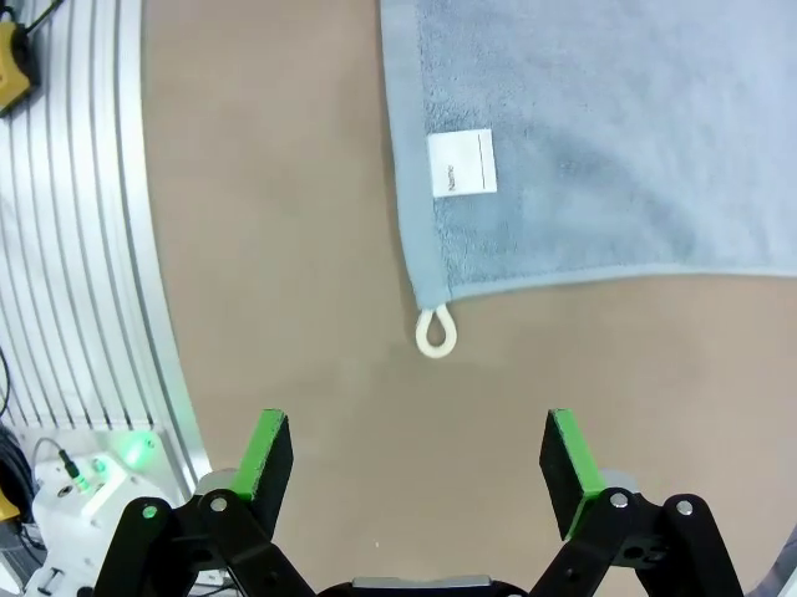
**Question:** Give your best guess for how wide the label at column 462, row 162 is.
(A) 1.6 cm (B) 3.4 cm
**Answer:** B

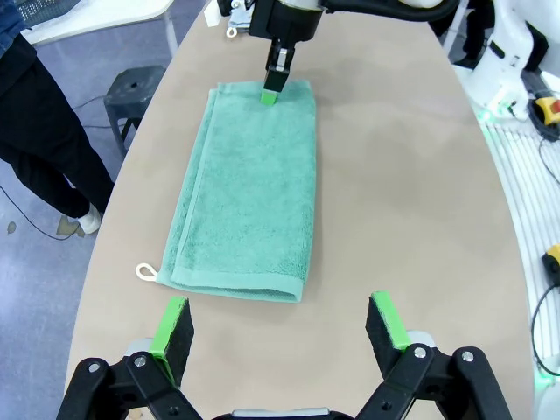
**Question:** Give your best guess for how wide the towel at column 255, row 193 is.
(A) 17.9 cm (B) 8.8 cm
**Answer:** A

